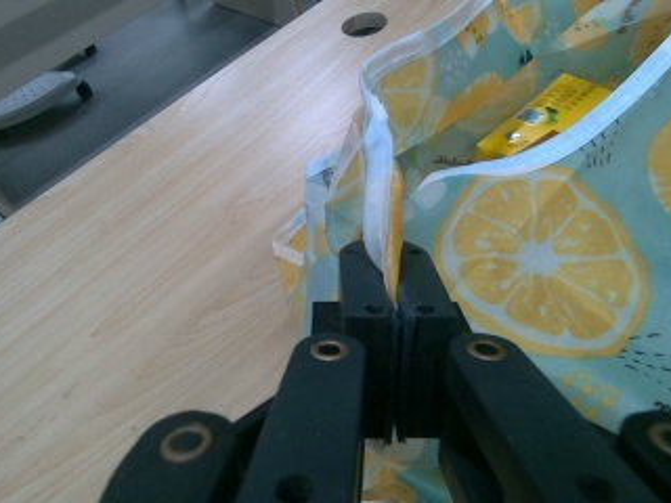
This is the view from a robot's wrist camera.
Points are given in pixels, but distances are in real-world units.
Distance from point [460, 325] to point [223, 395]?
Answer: 221 millimetres.
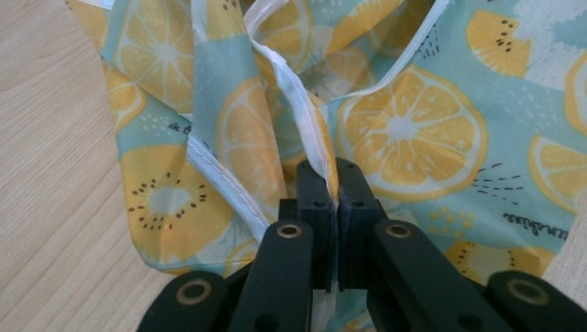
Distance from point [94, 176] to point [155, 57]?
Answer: 70 millimetres.
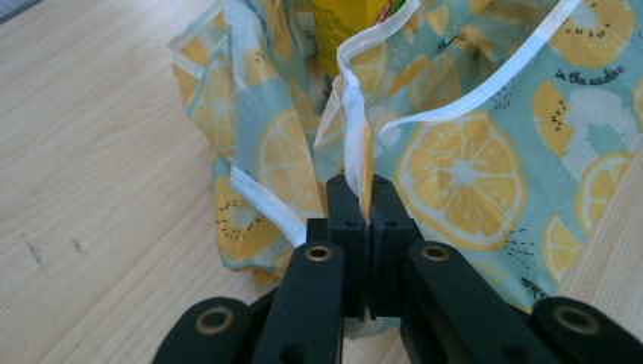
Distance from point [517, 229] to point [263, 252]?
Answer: 103 millimetres.
